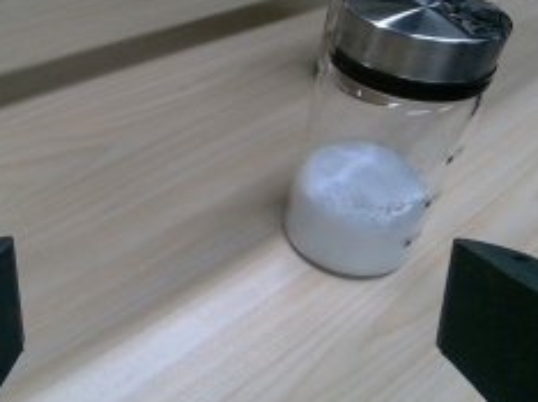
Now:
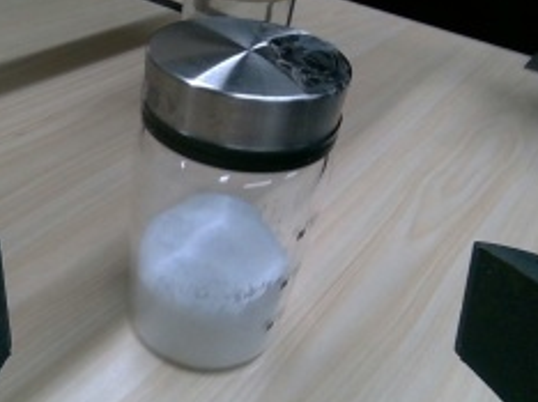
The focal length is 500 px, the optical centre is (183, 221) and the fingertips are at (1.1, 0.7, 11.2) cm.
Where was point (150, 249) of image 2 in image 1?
[311, 173]
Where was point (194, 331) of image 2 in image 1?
[346, 238]
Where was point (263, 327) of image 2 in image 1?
[403, 242]
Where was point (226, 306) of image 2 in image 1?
[378, 216]
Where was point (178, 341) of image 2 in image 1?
[329, 247]
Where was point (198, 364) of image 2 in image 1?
[342, 270]
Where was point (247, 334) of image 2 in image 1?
[389, 246]
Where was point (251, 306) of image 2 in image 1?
[398, 219]
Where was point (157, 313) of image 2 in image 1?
[315, 222]
